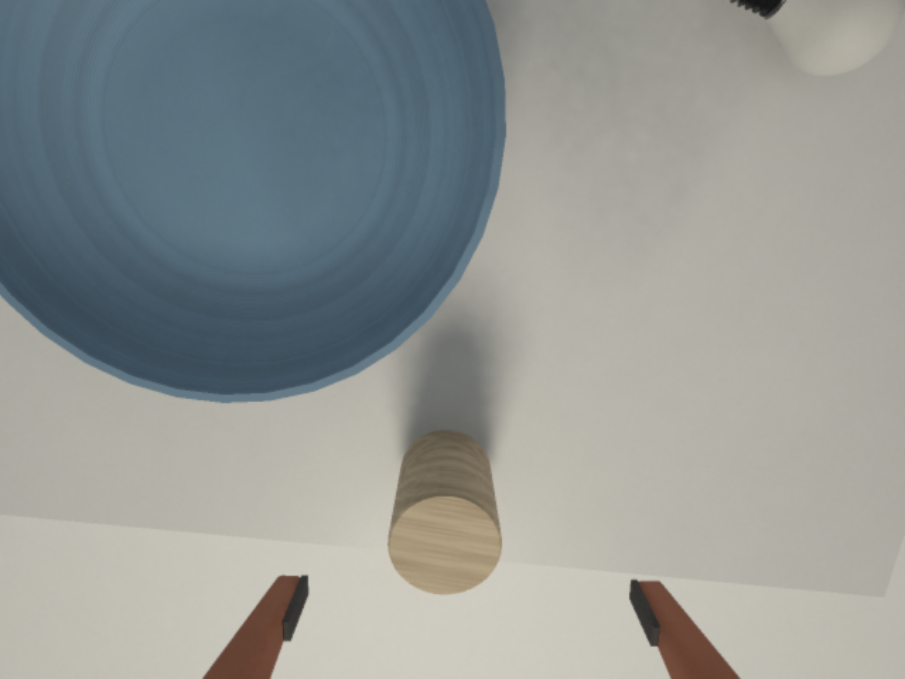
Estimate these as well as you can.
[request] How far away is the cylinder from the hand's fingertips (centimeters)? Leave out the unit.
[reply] 3.5
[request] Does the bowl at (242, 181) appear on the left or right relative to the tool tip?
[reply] left
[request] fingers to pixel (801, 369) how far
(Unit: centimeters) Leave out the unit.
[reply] 16.7
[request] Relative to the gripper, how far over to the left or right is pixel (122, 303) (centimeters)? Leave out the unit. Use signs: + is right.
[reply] -12.3
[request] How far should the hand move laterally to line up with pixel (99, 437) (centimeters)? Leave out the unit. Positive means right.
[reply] -15.0
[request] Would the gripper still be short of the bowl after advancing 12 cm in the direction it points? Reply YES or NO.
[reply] NO
